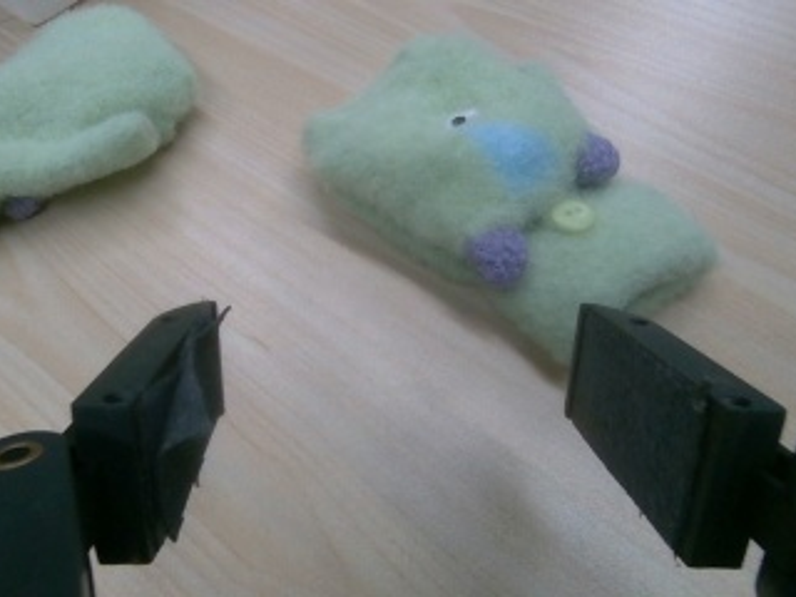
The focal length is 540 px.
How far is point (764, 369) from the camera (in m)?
0.137
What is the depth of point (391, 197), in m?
0.151
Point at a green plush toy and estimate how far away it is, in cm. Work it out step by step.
Pixel: (461, 155)
Edge pixels: (434, 266), (583, 123)
Size in pixels = √((583 − 434)² + (266 − 123)²) = 207 px
True size ≈ 5.7 cm
Distance = focal length × true size ÷ size in pixels = 540 × 5.7 ÷ 207 = 14.9 cm
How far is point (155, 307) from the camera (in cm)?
15.9
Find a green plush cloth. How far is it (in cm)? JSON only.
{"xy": [36, 125], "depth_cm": 17.3}
